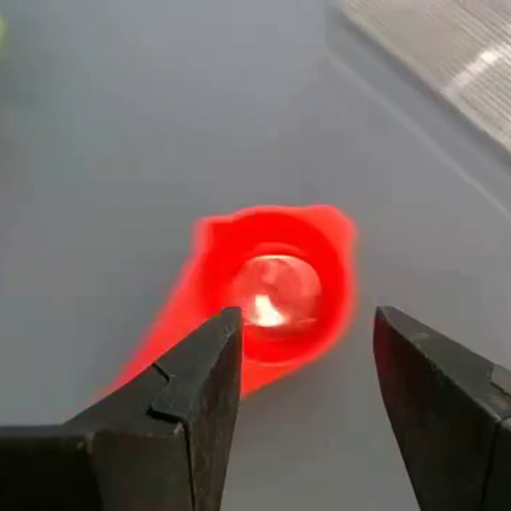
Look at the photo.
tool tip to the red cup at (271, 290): 69 mm.
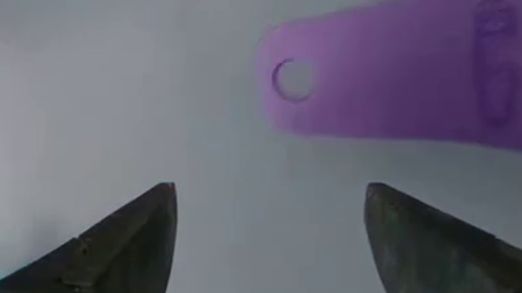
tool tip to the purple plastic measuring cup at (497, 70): 77 mm.
